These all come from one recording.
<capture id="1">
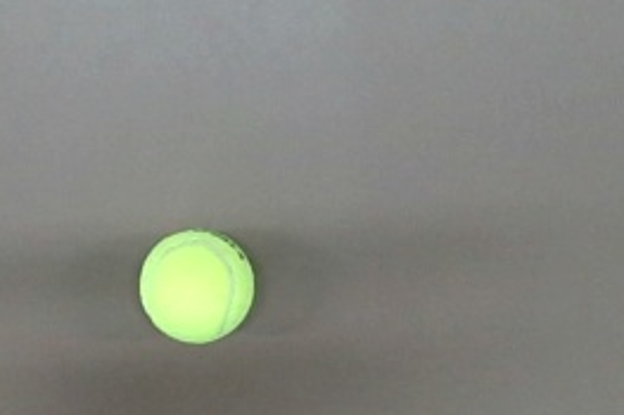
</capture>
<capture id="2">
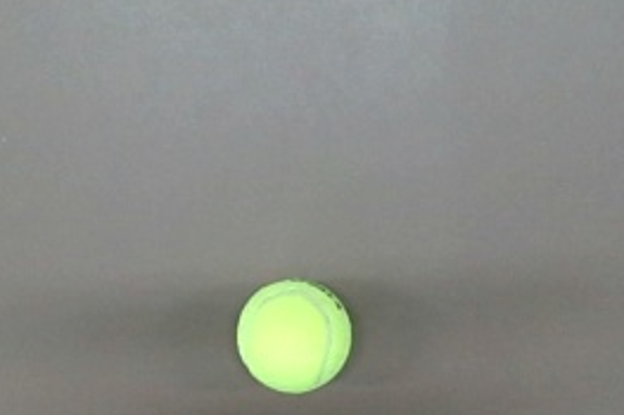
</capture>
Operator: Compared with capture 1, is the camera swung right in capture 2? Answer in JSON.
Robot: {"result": "no"}
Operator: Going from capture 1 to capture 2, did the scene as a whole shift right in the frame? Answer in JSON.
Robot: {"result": "yes"}
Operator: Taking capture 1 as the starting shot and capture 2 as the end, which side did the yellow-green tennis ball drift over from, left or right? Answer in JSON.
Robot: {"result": "left"}
